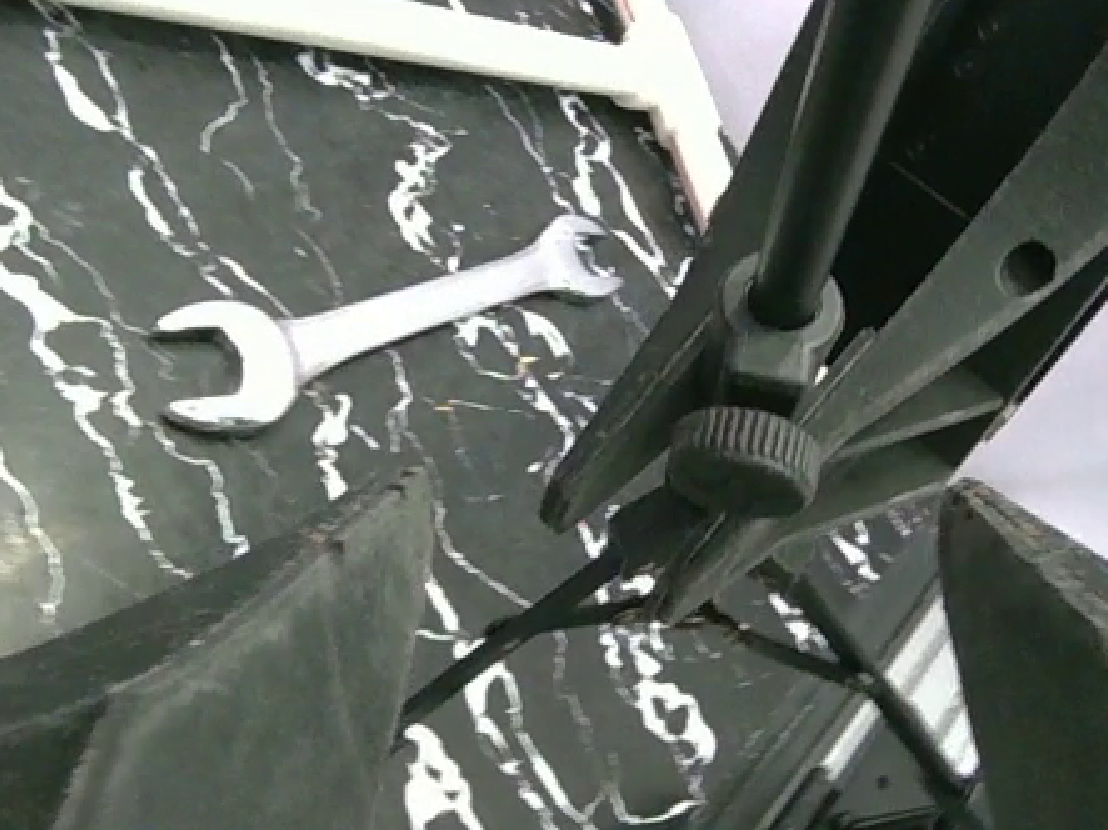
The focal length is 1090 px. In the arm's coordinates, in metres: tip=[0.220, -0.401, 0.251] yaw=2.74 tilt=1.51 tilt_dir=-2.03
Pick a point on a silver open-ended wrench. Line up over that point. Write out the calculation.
Silver open-ended wrench: pixel (283, 351)
Spot straight below the gripper: (99, 800)
Gap right in the picture ≈ 0.012 m
Gap up in the picture ≈ 0.148 m
Picture right, in the arm's axes = (cos(yaw), sin(yaw)) = (cos(2.74), sin(2.74)) = (-0.920, 0.391)
Picture up, in the arm's axes = (-sin(yaw), cos(yaw)) = (-0.391, -0.920)
Move = gap right · picture right + gap up · picture up = 0.012 · (-0.920, 0.391) + 0.148 · (-0.391, -0.920) = (-0.069, -0.131) m
Target = tip + move = (0.220, -0.401) + (-0.069, -0.131) = (0.151, -0.532) m
Distance to move = √((-0.069)² + (-0.131)²) = 0.148 m
Lined up before moving (within 0.02 m)? 0.148 ≥ 0.02, so no
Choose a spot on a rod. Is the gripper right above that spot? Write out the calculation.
Rod: pixel (859, 51)
Spot straight below the gripper: (99, 800)
Gap right in the picture ≈ -0.026 m (as if seen from straight overhead; perspective puts the point's pixel right of the landing spot)
Gap up in the picture ≈ 0.020 m
Picture right, in the arm's axes = (cos(yaw), sin(yaw)) = (cos(2.74), sin(2.74)) = (-0.920, 0.391)
Picture up, in the arm's axes = (-sin(yaw), cos(yaw)) = (-0.391, -0.920)
Move = gap right · picture right + gap up · picture up = -0.026 · (-0.920, 0.391) + 0.020 · (-0.391, -0.920) = (0.016, -0.029) m
Target = tip + move = (0.220, -0.401) + (0.016, -0.029) = (0.236, -0.430) m
Distance to move = √(0.016² + (-0.029)²) = 0.033 m
Lined up (within 0.02 m)? 0.033 ≥ 0.02, so no
